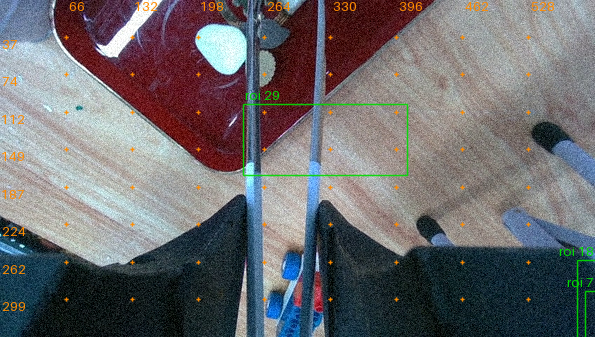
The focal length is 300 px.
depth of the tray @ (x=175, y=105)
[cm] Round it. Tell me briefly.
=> About 24 centimeters from the camera.
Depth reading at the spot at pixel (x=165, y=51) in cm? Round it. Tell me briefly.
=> Depth: 22 centimeters.
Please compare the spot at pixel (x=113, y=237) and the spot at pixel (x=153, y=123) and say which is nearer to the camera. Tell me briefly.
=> Closer: the spot at pixel (x=153, y=123)
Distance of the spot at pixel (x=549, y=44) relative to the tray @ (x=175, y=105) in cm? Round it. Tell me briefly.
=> About 29 centimeters apart.
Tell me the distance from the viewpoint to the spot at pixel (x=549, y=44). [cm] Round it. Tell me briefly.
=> 22 centimeters or so.
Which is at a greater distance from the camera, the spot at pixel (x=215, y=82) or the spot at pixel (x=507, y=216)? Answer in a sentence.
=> The spot at pixel (x=507, y=216), it's more distant.
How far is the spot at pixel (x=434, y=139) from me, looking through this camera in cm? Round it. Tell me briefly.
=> Approximately 26 centimeters.
